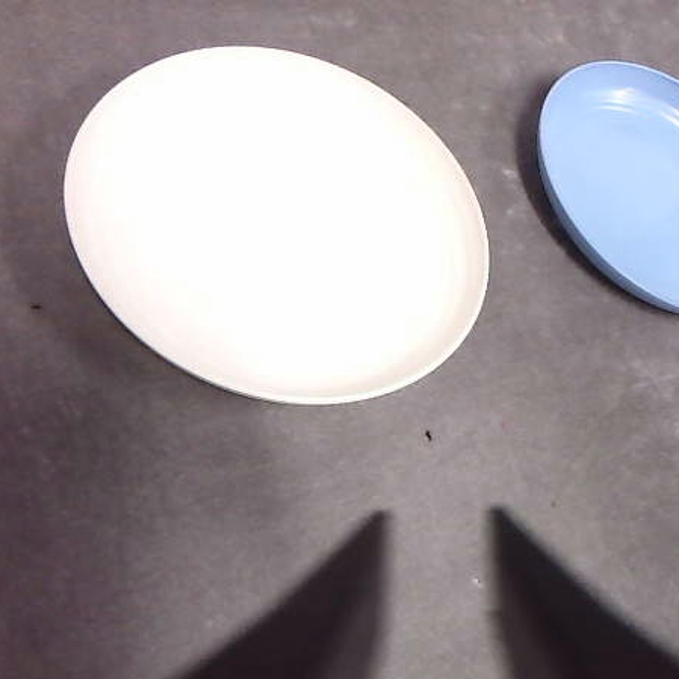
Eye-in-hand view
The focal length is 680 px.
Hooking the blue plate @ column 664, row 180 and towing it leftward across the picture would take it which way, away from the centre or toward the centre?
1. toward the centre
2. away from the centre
1.
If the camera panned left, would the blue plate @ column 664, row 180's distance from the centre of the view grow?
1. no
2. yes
2.
